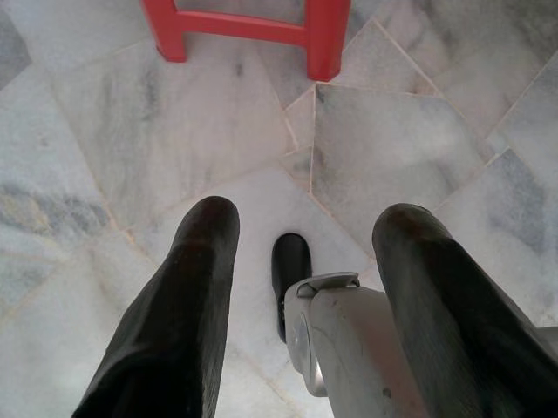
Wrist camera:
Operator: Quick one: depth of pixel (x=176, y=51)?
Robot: 0.640 m
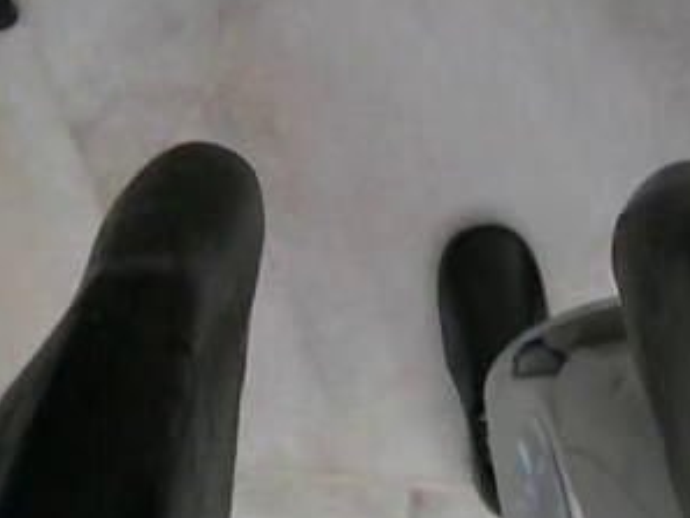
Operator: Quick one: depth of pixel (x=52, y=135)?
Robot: 0.670 m
